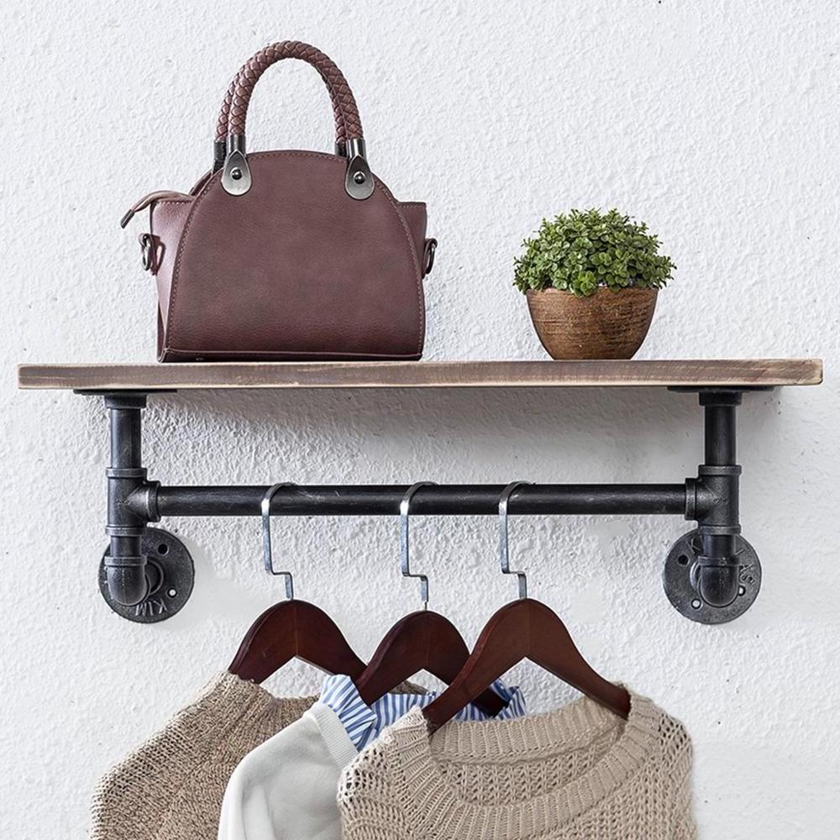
Q: What's the camera's distance to the wooden shelf at <412, 376>? (Unit: centimeters)
A: 141 centimeters.
Q: The wooden coat hanger at <522, 644> is how far from the camera? (Unit: centimeters)
A: 147 centimeters.
Q: How far is the horizontal hanging rod at <421, 501> from where the picture was taken? (Unit: centimeters)
A: 152 centimeters.
Q: So how far away from us is the terracotta pot at <591, 322> in this picture? (Unit: centimeters)
A: 146 centimeters.
Q: What's the distance from my viewpoint to the brown leather handbag at <287, 245>? (Unit: centimeters)
A: 148 centimeters.
Q: Need depth of the surface at <447, 449> from the camera. (Unit: centimeters)
A: 168 centimeters.
